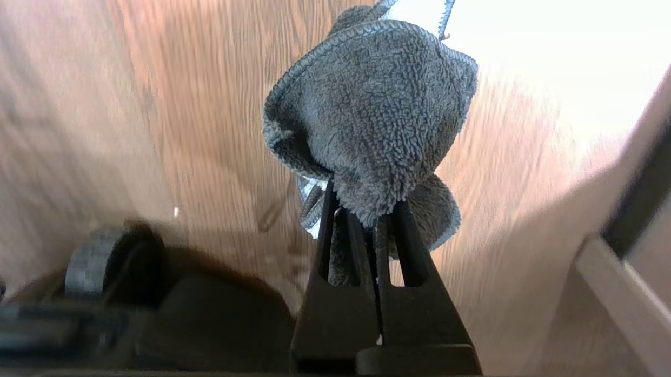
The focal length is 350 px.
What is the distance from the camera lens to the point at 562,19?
0.348 metres

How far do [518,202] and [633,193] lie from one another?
138 millimetres

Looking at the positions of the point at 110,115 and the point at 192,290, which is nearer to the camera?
the point at 110,115

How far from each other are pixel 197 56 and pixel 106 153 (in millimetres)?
196

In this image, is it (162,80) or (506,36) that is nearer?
(506,36)

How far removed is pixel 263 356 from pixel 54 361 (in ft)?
0.727

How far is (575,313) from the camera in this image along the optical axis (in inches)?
23.31

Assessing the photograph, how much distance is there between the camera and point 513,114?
1.329 ft

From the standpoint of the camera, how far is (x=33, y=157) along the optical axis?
1.544 ft

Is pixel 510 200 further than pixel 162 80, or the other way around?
pixel 510 200

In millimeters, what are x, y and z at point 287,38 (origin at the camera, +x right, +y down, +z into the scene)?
(-53, -163, 376)

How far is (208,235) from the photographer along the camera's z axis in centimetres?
53.9

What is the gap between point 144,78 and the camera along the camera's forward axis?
0.404 meters

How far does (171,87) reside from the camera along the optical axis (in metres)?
0.410

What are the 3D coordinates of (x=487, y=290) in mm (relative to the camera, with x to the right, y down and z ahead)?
(250, 167, 574)

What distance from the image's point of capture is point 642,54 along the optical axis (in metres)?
0.361

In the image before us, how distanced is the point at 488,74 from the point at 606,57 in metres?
0.120

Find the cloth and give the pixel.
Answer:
(371,124)
